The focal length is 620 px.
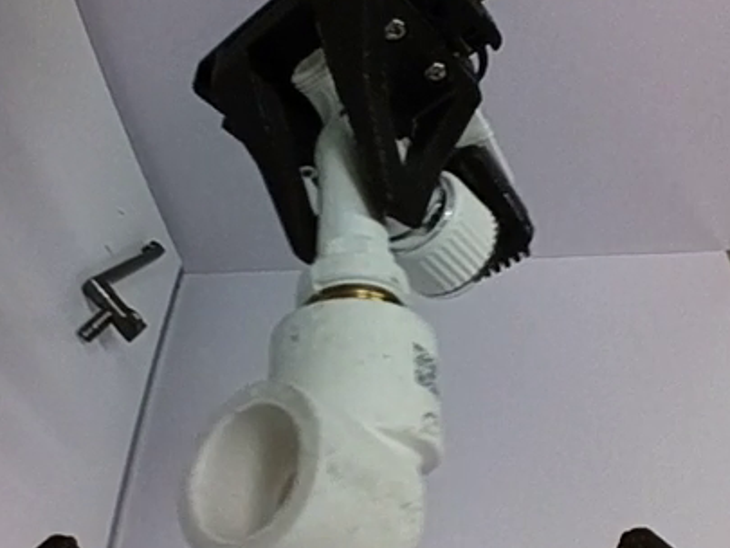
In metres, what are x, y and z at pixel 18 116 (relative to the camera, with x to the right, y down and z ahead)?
(-0.348, -0.157, 0.545)

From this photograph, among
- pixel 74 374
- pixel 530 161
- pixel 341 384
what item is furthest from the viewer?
pixel 530 161

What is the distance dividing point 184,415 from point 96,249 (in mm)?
278

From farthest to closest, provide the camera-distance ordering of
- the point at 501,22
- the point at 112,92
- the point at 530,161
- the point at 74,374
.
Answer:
the point at 530,161, the point at 112,92, the point at 501,22, the point at 74,374

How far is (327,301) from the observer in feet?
0.42

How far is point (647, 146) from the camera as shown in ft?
2.66

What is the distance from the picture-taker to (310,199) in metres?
0.18

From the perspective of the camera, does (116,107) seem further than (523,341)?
No

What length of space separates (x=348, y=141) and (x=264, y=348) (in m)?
0.78

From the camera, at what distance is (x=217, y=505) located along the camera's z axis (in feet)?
0.34

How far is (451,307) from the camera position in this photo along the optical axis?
941mm

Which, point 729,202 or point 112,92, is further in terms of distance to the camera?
point 729,202

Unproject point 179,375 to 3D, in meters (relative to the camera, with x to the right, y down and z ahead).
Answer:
(-0.277, 0.153, 0.895)

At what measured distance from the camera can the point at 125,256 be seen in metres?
0.78

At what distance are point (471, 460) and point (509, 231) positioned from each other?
22.93 inches

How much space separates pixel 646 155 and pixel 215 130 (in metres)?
0.61

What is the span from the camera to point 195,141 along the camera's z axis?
82.2 centimetres

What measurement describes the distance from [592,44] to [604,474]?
1.778 ft

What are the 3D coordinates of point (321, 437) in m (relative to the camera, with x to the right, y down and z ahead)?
(-0.007, 0.027, 0.102)

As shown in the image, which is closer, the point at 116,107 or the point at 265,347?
the point at 116,107

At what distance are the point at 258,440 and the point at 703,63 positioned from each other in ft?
2.67

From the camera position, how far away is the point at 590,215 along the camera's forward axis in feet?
3.00

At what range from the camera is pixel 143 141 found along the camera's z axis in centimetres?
81.7
